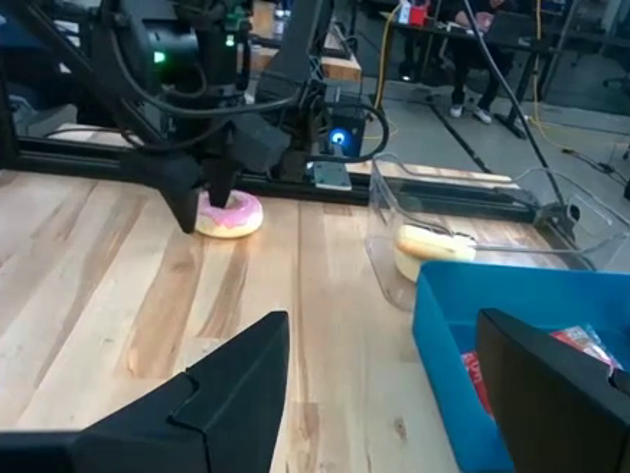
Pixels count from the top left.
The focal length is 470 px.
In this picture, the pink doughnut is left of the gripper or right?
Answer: left
